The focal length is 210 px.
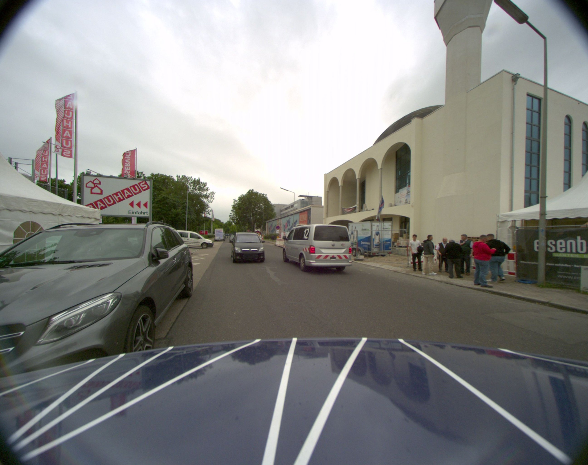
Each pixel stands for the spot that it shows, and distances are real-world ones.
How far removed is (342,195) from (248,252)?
27.8 meters

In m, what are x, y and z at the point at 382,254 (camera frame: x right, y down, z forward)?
(5.99, 1.36, 14.15)

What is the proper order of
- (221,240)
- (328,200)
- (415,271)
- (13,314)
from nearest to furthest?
(13,314) → (415,271) → (328,200) → (221,240)

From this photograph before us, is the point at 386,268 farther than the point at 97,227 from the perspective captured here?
Yes

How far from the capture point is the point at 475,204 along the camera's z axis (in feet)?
45.5

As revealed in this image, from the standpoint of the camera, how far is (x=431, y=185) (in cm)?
1694

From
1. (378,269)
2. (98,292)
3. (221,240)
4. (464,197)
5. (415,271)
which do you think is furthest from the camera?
(221,240)

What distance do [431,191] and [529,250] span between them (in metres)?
11.1

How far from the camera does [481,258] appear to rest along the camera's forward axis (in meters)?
6.87

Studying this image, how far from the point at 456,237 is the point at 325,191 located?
22.0 metres

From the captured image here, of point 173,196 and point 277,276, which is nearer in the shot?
point 277,276

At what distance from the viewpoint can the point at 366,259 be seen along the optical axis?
1484 centimetres

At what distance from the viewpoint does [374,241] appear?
14031 mm

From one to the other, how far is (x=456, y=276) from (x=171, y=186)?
82054 millimetres

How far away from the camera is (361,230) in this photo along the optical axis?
1519 cm

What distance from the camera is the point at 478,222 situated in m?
13.7

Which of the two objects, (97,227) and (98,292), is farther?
(97,227)

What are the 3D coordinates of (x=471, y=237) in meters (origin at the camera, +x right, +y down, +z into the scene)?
(11.93, 0.16, 13.99)

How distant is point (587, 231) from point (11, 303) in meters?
11.8

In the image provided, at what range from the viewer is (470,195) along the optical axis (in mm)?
14022

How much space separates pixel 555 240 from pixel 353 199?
2986cm

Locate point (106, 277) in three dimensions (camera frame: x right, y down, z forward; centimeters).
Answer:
(-217, 49, 237)

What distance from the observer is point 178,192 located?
57739 mm
